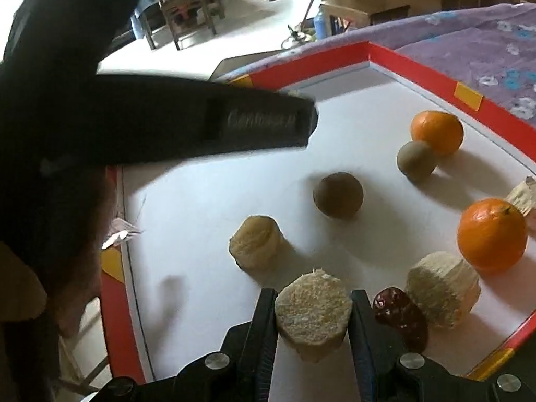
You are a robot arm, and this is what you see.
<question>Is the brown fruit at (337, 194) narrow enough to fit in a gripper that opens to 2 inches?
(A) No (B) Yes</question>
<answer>B</answer>
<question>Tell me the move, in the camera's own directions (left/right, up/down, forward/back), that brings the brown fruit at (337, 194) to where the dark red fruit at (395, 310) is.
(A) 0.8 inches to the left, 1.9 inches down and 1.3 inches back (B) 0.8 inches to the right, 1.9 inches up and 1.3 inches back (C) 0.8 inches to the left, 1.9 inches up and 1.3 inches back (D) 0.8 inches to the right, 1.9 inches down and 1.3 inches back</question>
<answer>D</answer>
